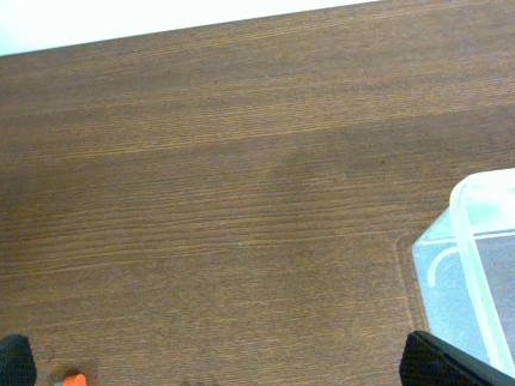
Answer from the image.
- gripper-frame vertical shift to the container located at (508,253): 8 centimeters down
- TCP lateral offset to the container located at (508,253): 22 centimeters right
